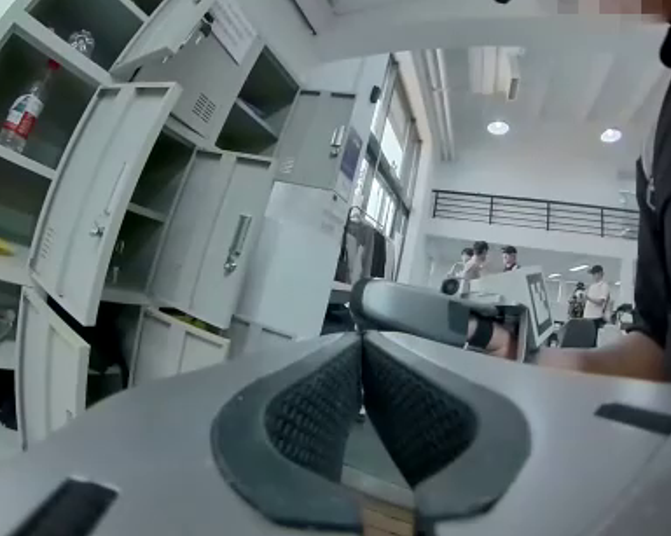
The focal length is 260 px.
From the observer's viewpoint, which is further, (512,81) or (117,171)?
(512,81)

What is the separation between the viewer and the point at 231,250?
2.030 feet

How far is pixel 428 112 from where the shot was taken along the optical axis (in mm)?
4704

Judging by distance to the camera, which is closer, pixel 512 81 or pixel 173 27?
pixel 173 27

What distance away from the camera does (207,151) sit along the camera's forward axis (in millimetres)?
649

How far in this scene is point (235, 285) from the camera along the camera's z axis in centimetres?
61.5

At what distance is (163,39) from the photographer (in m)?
0.335

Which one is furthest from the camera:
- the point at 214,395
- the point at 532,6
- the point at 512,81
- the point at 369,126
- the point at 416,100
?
the point at 416,100

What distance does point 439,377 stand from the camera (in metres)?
0.077

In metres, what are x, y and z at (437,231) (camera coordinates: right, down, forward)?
(2.472, -0.839, 6.057)

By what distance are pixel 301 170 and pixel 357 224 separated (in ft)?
5.514

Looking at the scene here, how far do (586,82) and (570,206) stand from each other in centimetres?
297.1

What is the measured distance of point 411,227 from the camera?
571.3cm

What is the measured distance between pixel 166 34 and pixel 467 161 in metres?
6.912

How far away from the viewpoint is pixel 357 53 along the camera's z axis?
1.478m

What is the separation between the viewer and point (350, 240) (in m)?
2.547

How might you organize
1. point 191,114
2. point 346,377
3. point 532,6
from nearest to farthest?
point 346,377, point 191,114, point 532,6

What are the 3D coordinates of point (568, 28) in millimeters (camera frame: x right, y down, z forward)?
(1306, -1279, 748)

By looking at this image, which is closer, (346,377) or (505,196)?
(346,377)

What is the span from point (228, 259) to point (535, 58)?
5.193 metres

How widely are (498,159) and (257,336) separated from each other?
680.7cm

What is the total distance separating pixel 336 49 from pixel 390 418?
213.0 centimetres

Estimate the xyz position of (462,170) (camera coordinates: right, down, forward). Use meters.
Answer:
(3.185, -2.386, 5.834)
